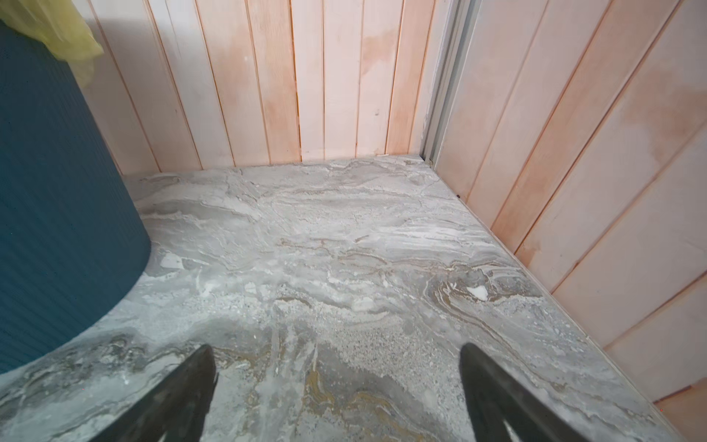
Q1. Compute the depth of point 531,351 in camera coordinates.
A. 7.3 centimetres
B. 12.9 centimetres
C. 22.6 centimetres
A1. C

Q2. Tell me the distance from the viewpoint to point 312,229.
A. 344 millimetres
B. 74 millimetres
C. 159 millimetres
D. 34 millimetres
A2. A

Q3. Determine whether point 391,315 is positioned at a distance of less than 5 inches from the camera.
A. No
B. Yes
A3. A

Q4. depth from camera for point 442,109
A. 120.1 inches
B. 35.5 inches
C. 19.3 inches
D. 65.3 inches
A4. C

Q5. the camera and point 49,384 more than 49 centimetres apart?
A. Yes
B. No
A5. B

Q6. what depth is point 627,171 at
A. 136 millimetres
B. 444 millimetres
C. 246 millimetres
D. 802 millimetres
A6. C

